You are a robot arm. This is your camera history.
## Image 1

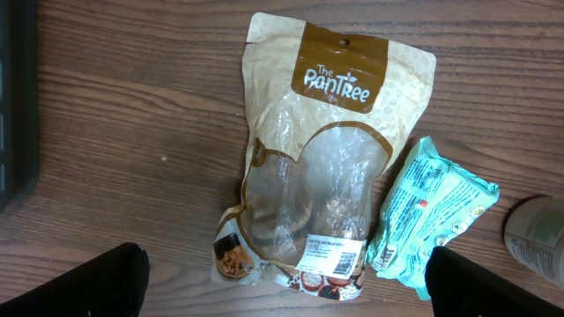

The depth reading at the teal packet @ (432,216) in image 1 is 23.1 centimeters.
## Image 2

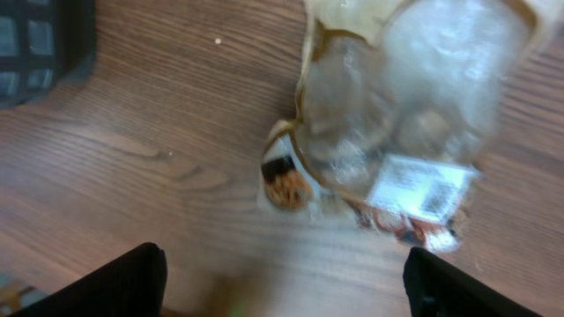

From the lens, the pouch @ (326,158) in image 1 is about 22.6 centimeters away.
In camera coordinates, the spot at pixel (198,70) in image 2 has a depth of 21.6 centimeters.
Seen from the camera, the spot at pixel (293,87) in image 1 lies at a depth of 21.1 centimeters.
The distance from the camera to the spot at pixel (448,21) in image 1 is 23.5 centimeters.
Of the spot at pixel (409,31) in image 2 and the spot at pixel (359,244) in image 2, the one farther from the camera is the spot at pixel (359,244) in image 2.
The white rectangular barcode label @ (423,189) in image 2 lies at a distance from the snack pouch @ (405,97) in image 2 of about 5.7 centimeters.
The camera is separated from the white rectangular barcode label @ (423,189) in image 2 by 16.1 centimeters.
